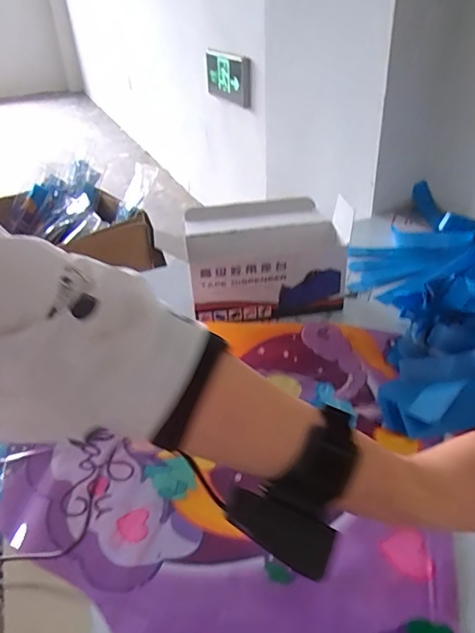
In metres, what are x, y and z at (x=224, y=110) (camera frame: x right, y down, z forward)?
(-0.049, -0.771, 1.803)

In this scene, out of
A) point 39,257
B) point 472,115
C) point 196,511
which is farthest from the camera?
point 472,115

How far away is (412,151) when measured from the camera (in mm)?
1637

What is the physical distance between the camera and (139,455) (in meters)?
0.50

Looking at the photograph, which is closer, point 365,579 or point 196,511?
point 365,579

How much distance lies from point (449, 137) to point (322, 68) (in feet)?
1.49

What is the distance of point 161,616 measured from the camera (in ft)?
1.20

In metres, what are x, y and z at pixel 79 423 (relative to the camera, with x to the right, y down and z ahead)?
(-0.088, 0.060, 0.270)

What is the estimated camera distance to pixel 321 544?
294 millimetres

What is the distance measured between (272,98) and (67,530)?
1.43m

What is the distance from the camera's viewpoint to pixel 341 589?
37.4 centimetres

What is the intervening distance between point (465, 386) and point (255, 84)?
4.435 ft

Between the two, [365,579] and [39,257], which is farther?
[365,579]

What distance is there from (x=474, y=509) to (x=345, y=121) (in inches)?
48.10

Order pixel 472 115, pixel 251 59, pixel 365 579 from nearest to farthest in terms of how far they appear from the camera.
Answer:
pixel 365 579
pixel 472 115
pixel 251 59

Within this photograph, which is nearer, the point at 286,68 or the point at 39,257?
the point at 39,257

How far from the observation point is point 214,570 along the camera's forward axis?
392 millimetres

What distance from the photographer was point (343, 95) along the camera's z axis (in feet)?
4.18

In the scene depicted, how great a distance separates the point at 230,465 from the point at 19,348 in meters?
0.15

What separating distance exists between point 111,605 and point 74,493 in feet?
0.39

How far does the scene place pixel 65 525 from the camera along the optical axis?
43.2 centimetres

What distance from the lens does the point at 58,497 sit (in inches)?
17.97

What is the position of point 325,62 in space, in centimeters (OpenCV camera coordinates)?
(23.1, -67.2, 127.5)
